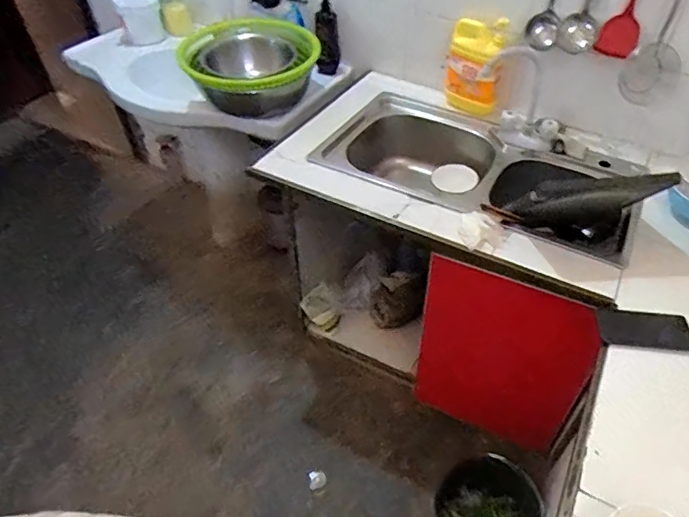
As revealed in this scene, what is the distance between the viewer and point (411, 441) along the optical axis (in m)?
1.467

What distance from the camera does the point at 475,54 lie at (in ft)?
4.260

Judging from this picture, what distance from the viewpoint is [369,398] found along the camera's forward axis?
5.275 ft

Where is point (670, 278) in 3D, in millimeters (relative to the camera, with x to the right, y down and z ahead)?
(634, 38, 914)

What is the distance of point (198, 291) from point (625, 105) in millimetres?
1581

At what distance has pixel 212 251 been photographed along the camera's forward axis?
209.4cm

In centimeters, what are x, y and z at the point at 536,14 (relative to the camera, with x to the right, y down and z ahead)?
(47.2, -59.9, 120.0)

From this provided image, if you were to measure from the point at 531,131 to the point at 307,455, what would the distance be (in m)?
1.134

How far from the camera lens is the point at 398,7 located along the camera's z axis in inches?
57.76

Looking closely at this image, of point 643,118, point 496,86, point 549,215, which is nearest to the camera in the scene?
point 549,215

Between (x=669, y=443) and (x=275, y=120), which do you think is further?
(x=275, y=120)

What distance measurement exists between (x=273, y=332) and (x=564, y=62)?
1.225 m

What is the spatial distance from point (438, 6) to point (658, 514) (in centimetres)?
137.1

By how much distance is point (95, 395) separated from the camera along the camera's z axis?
5.381 feet

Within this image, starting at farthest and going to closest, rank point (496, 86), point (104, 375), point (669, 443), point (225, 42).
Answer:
point (104, 375)
point (225, 42)
point (496, 86)
point (669, 443)

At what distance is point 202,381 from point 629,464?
1.377 meters

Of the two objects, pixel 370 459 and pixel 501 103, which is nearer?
pixel 501 103

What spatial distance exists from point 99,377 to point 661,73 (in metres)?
1.773

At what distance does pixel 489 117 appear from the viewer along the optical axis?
1.372 metres

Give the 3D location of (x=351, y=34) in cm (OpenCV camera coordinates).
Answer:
(2.7, -68.1, 155.5)

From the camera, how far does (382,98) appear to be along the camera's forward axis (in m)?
1.455

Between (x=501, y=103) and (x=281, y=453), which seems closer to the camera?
(x=501, y=103)

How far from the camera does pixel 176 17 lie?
1743mm
